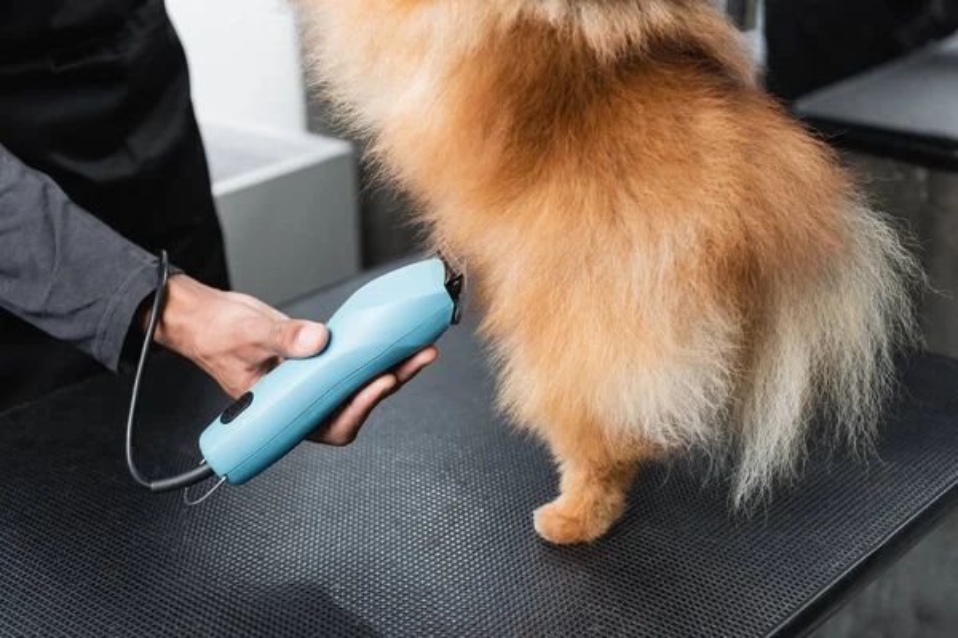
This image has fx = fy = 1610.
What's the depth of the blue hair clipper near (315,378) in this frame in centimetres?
92.2 cm.
